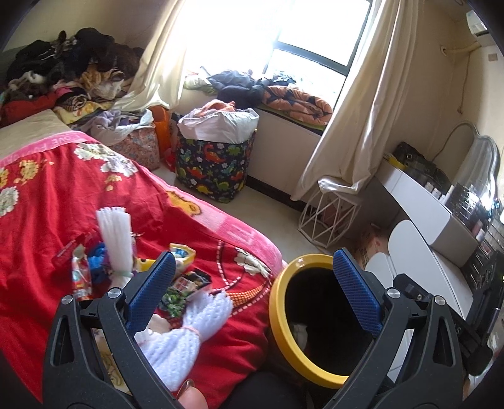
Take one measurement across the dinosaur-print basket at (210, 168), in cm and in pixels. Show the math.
Actual span ≈ 50.6 cm
Edge pixels: (176, 167), (247, 167)
Apparent span = 247 - 176 = 71 px
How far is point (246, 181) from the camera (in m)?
1.642
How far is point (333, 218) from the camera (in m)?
1.295
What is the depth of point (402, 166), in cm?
97.8
